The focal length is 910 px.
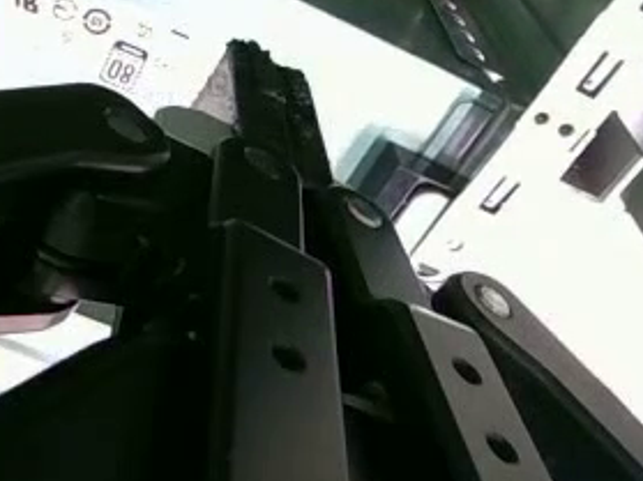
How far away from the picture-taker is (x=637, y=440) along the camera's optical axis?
0.107m

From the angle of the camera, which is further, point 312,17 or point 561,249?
point 561,249

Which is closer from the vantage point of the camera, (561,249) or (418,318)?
(418,318)

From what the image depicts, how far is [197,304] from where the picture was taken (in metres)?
0.096

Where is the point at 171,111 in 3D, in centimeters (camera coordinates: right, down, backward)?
(-2.3, -2.0, -13.7)

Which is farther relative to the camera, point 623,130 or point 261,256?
point 623,130

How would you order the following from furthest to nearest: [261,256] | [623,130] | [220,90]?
[623,130]
[220,90]
[261,256]

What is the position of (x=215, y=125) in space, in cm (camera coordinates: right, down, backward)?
(-1.6, -1.8, -13.8)

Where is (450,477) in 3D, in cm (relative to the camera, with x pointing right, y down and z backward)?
(1.1, 2.0, -8.3)

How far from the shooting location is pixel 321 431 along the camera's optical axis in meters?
0.079

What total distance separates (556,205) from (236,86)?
1.082ft

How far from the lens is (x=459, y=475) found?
0.083 metres

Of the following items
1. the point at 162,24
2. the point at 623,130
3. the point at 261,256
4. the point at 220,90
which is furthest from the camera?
the point at 623,130

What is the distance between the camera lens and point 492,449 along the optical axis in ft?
0.284

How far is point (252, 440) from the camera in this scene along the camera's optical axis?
0.073 meters

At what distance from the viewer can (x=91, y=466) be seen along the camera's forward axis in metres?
0.073

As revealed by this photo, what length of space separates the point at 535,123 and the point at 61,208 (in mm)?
142

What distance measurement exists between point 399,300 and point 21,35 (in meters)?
0.138

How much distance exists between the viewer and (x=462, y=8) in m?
0.276

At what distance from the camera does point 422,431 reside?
0.090m

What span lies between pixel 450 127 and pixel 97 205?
14.0 cm
